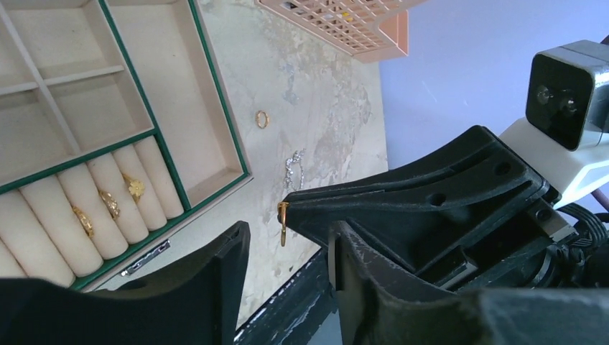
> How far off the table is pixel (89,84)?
roughly 4.3 cm
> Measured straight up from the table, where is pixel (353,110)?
roughly 0.0 cm
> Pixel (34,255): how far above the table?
roughly 5.4 cm
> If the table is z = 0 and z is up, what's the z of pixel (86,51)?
roughly 4.3 cm
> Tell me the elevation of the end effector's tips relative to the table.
roughly 17.5 cm
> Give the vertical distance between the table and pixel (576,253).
roughly 29.6 cm
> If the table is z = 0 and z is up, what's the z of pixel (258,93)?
roughly 0.0 cm
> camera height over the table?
roughly 26.4 cm
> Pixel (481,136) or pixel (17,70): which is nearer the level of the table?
pixel (17,70)
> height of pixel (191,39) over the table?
roughly 5.1 cm
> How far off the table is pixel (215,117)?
roughly 4.7 cm
